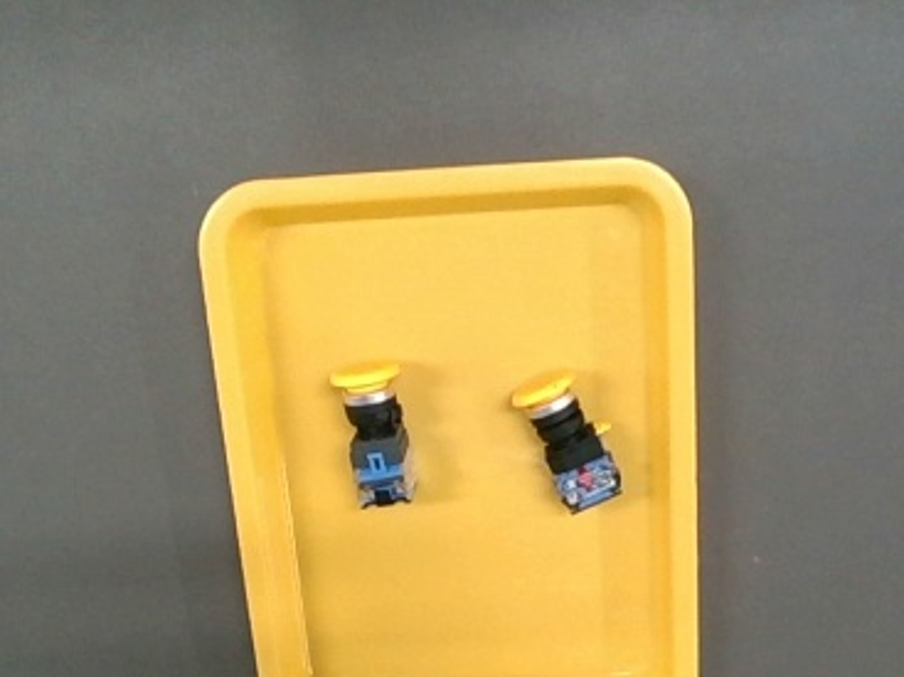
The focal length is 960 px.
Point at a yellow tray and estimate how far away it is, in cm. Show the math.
Pixel: (474, 611)
Endpoints: (230, 464), (695, 441)
Size in the image = sqrt((695 - 230)**2 + (464 - 441)**2) = 466 px
Physical size ~ 26.5 cm
Distance = focal length * physical size / size in the image = 960 * 26.5 / 466 = 54.6 cm
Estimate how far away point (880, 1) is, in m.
0.50
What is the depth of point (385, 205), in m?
0.52
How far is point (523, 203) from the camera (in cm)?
52.5
